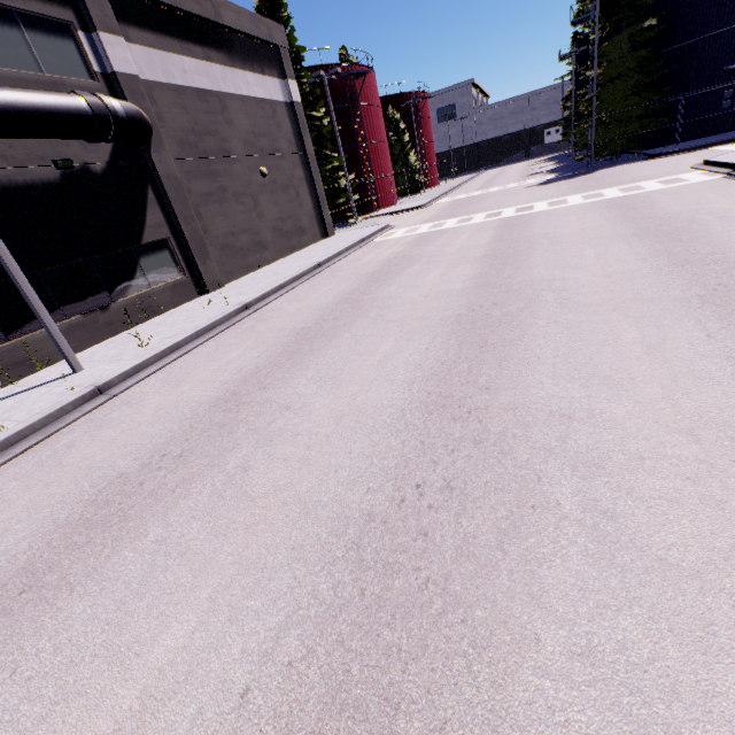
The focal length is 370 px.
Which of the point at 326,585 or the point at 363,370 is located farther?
the point at 363,370

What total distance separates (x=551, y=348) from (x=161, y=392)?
7.18 m

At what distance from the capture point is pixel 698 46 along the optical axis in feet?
80.0

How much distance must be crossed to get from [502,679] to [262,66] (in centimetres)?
2458

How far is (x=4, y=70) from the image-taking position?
9.57 meters

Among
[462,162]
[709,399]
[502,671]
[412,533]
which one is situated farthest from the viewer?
[462,162]

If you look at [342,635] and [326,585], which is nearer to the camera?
[342,635]

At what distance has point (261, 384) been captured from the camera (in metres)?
6.63

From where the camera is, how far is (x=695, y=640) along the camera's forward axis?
2.11m

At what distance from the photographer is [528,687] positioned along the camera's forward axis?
6.88ft

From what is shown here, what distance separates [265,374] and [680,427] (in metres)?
6.02

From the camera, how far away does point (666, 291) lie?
6211mm

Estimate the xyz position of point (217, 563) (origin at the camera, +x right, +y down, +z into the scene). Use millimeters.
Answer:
(-1369, 1789, 3357)

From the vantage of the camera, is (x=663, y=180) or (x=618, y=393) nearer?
(x=618, y=393)

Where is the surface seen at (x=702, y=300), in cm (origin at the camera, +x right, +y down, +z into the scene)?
(514, -103, 564)

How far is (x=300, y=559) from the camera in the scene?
319cm

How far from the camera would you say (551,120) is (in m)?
70.1

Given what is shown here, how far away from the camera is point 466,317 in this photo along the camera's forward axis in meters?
7.20

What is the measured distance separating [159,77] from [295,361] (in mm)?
13776

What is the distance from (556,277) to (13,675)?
9.69m

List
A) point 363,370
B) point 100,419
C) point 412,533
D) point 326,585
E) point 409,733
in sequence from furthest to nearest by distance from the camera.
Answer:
point 100,419
point 363,370
point 412,533
point 326,585
point 409,733

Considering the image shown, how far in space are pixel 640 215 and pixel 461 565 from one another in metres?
13.0

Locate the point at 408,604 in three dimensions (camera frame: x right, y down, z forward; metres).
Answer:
(0.29, 1.71, 2.65)
